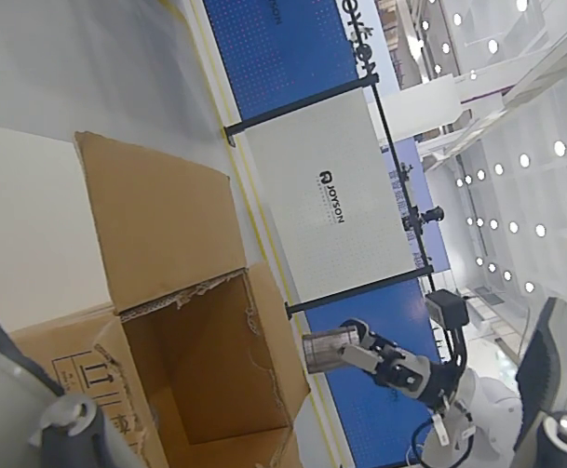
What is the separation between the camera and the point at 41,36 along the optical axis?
1699 mm

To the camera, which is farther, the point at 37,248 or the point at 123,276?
the point at 37,248

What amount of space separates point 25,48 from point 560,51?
5109 millimetres

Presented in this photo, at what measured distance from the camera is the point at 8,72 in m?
1.48

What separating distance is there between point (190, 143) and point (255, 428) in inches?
90.17

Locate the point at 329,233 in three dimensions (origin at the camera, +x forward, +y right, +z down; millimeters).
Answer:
(3278, 334, -6)

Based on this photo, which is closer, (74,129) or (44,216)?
(44,216)

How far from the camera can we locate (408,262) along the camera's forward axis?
124.47 inches

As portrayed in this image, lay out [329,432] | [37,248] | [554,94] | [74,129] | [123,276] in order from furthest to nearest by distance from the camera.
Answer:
1. [554,94]
2. [329,432]
3. [74,129]
4. [37,248]
5. [123,276]

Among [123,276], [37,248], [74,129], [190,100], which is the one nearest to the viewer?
[123,276]

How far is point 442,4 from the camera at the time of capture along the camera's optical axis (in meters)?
6.77

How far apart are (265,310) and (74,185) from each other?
0.925 feet

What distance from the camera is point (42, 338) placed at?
31.6cm

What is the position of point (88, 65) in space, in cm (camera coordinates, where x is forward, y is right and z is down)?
(194.2, -78.1, -67.5)

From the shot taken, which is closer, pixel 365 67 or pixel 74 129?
pixel 74 129

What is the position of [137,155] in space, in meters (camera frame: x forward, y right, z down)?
(0.366, -0.113, -0.060)

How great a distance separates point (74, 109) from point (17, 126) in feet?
1.11

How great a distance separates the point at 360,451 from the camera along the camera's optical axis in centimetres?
341.2

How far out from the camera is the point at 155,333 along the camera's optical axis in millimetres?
615

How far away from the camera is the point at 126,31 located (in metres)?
2.38

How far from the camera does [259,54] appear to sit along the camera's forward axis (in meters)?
3.32

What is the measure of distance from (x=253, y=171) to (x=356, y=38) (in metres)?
1.15

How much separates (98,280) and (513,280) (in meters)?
7.40
